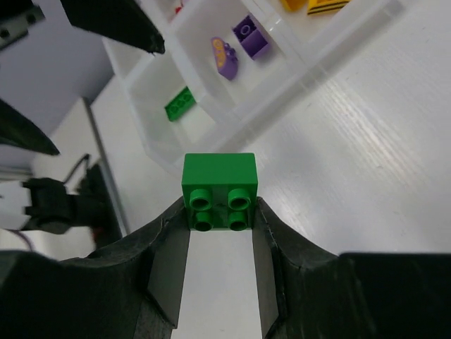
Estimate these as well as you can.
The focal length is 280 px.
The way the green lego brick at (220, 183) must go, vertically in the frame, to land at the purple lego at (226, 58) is up.
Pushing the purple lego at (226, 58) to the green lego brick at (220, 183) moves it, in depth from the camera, closer
